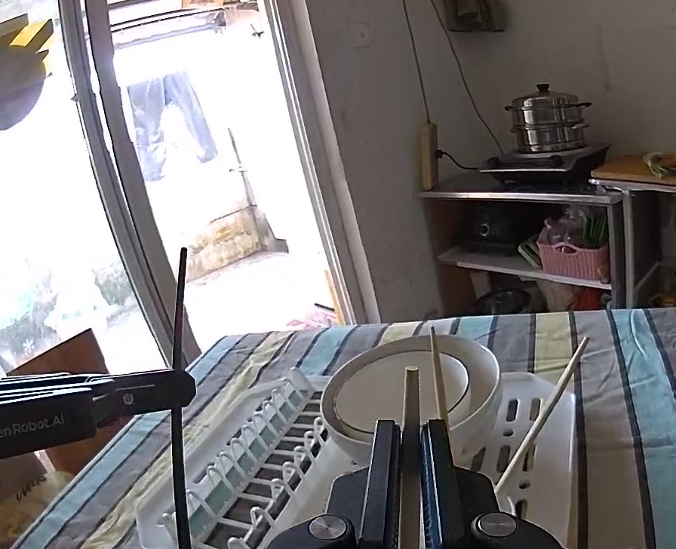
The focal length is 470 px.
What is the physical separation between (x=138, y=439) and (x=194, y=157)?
2746 mm

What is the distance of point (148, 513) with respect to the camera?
1.287 ft

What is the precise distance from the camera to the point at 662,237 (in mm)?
1233

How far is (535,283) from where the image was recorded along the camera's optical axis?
1668 mm

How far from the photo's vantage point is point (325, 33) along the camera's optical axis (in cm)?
134.9

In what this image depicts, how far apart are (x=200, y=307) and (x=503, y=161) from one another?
2273 mm

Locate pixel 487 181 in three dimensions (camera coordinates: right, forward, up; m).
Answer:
(0.503, 1.514, 0.326)

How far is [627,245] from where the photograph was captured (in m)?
1.103

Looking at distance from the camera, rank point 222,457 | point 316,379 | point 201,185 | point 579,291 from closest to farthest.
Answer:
point 222,457
point 316,379
point 579,291
point 201,185

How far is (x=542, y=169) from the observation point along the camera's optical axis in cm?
122.8

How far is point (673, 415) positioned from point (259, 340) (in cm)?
59.9

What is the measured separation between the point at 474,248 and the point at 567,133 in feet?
1.832

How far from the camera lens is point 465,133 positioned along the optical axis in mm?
1700

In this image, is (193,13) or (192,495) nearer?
(192,495)

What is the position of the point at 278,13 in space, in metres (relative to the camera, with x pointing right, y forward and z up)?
(-0.218, 1.344, 0.851)

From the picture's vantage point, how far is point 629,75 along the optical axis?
126.0 centimetres

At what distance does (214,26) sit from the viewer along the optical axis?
301.6 cm

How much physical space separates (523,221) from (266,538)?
56.22 inches

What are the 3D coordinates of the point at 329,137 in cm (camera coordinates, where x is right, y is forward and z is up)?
(-3.6, 145.6, 44.0)

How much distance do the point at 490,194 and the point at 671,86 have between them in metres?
0.757

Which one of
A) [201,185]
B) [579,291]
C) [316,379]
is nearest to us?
[316,379]

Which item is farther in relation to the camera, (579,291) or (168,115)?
(168,115)

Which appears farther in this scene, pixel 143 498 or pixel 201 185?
pixel 201 185
